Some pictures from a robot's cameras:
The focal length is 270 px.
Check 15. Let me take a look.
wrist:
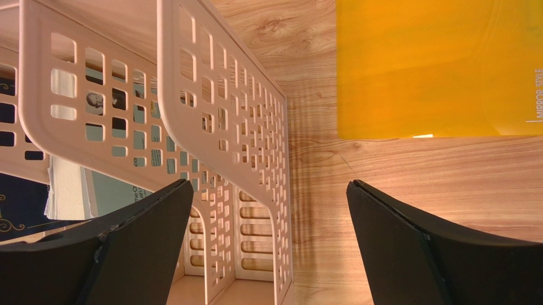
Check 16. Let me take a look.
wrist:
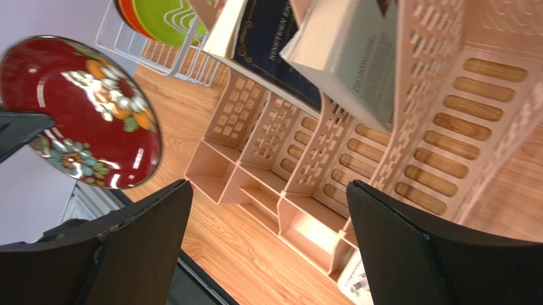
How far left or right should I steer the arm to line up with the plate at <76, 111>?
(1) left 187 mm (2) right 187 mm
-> (1)
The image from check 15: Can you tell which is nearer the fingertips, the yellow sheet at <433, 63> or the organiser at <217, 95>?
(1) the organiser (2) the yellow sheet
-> (1)
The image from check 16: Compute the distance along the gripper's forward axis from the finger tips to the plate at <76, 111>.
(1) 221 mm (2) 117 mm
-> (2)
